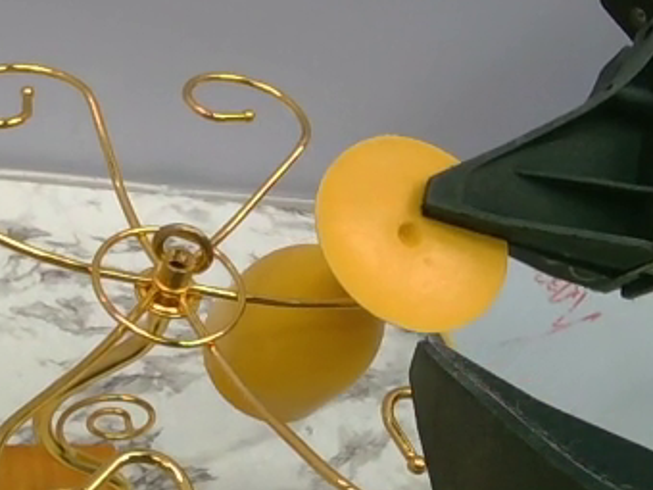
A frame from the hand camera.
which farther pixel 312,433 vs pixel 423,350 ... pixel 312,433
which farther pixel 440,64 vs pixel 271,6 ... pixel 440,64
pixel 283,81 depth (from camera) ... 0.757 metres
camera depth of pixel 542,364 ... 0.722 metres
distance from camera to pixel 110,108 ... 0.714 metres
